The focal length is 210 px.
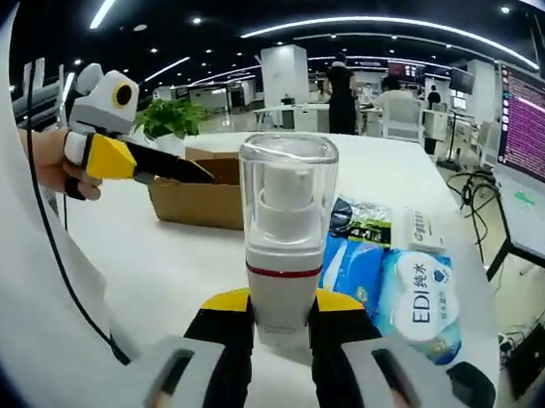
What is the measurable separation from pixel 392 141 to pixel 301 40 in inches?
205.90

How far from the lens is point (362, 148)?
31.12 inches

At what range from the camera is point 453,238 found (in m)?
0.27

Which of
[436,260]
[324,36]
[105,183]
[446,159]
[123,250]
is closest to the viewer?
[436,260]

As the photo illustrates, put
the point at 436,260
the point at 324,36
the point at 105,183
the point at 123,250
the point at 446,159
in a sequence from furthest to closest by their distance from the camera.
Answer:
the point at 324,36
the point at 446,159
the point at 105,183
the point at 123,250
the point at 436,260

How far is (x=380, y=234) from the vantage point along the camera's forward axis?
12.53 inches

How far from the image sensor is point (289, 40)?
421.8cm

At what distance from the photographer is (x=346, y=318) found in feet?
0.25

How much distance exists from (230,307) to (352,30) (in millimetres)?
5605

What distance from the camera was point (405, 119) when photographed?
185.1cm

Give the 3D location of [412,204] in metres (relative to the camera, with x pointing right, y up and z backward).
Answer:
(0.309, -0.004, -0.386)

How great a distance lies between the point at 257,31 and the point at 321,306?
4.97 metres

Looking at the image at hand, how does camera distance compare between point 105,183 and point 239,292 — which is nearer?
point 239,292

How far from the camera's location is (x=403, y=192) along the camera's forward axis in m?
0.44

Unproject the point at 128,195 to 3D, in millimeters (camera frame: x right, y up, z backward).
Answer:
(-493, 24, -589)

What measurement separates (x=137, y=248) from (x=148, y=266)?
76 millimetres

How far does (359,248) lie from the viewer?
0.23m

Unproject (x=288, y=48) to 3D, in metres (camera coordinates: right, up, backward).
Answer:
(0.427, 4.251, -4.512)

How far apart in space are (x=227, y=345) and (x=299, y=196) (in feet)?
0.18

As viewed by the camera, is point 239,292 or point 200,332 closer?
point 200,332

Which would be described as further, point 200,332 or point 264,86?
point 264,86

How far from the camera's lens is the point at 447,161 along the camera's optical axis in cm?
243.4

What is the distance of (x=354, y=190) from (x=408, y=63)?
10.656ft
